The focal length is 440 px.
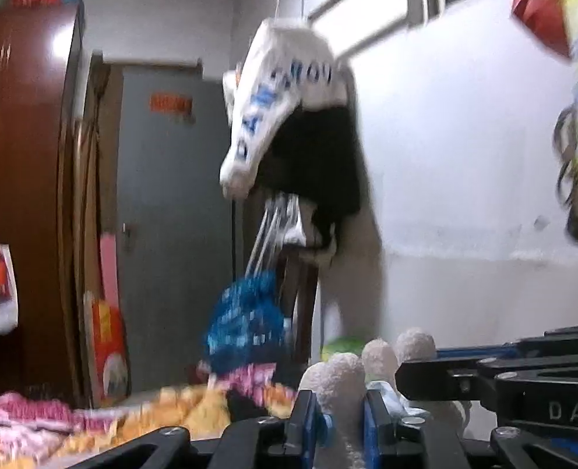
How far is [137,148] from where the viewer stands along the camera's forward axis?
8.043 feet

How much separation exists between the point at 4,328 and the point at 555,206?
2.301m

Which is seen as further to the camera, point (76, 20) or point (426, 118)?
point (76, 20)

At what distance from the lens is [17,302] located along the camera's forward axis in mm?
1877

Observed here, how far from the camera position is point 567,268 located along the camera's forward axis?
2.349 feet

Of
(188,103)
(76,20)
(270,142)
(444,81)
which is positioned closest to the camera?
(444,81)

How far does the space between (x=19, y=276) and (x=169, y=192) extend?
40.13 inches

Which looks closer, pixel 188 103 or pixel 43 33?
pixel 43 33

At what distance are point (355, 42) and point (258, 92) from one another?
0.474 meters

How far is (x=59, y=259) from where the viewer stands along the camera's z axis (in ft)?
6.633

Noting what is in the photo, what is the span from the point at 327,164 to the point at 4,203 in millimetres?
1679

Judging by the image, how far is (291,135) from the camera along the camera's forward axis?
50.30 inches

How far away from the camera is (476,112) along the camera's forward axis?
948 mm

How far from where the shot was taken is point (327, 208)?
1366 mm

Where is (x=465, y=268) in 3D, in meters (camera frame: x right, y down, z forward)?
(0.423, 0.074, 0.973)

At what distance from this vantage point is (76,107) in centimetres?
247.3

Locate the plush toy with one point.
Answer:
(338, 383)

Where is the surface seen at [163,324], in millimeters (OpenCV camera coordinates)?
(-773, 527, 2516)
